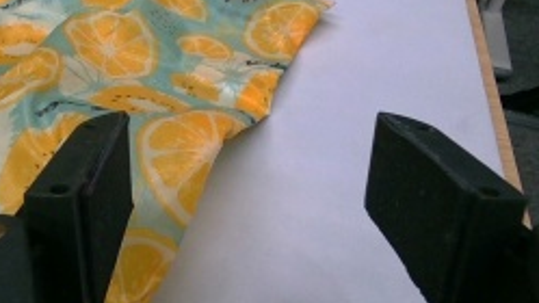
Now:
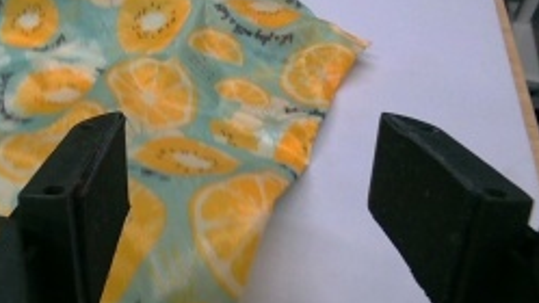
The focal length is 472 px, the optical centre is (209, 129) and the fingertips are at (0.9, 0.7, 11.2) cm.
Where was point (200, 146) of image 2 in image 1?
[158, 94]
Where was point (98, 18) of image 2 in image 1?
out of view
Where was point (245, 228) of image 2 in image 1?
[194, 158]
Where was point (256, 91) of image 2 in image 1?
[219, 46]
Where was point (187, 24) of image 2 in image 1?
out of view
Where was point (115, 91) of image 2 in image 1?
[73, 41]
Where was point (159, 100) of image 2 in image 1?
[118, 52]
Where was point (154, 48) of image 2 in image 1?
[116, 4]
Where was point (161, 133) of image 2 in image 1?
[119, 82]
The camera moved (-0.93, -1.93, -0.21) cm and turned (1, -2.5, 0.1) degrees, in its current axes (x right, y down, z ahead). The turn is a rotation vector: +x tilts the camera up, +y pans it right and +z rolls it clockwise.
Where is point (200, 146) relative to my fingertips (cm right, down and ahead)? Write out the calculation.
In image 1: (158, 94)
Lens distortion: small
Corrected for the turn = (158, 94) rotated by (-1, 2.5, -0.1) degrees = (179, 102)
Shift in y = 102 − 146 = -44 px
Pixels from centre = 102 − 129 = -27 px
Depth = (focal length × move down − pixels from centre × move ahead) / shift = (472 × (-1.93) − (-27) × (-0.21)) / (-44) = (-910.96 − 5.67) / (-44) = -916.63 / (-44) = 20.8 cm
Right of the camera = (x − centre x) × depth / focal length = (200 − 209) × 20.8 / 472 = -0.4 cm
Down from the camera = (y − centre y) × depth / focal length = (146 − 129) × 20.8 / 472 = 0.7 cm
Offset = (right, down, depth) − fingertips = (-0.4, 0.7, 20.8) − (0.9, 0.7, 11.2) = (-1.3, 0.0, 9.6) cm
Between the fingers? no
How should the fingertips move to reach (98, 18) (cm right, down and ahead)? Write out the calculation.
In image 1: out of view, so can't triangulate
Depth by eye ≈ 28.8 cm
Right of the camera = (x − centre x) × depth / focal length = (98 − 209) × 28.8 / 472 = -6.8 cm
Down from the camera = (y − centre y) × depth / focal length = (18 − 129) × 28.8 / 472 = -6.8 cm
Offset = (right, down, depth) − fingertips = (-6.8, -6.8, 28.8) − (0.9, 0.7, 11.2) = (-7.7, -7.5, 17.6) cm
Between the fingers? no
